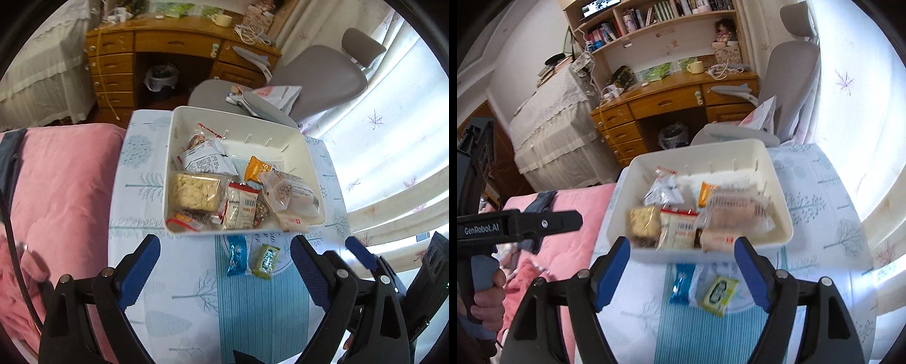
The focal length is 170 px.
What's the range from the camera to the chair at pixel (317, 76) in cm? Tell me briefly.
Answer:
52.4 centimeters from the camera.
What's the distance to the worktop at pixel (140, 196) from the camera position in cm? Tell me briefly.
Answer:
30.7 centimeters from the camera.
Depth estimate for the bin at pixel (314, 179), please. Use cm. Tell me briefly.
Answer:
It's roughly 34.8 centimeters from the lens.
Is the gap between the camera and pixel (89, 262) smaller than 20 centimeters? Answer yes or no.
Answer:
no
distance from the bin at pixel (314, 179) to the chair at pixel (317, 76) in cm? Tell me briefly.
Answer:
They're about 52.1 centimeters apart.
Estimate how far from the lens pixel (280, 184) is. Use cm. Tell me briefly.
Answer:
Its depth is about 28.6 centimeters.
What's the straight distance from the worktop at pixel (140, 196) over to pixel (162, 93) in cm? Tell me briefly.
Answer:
Around 119.4 centimeters, point to point.
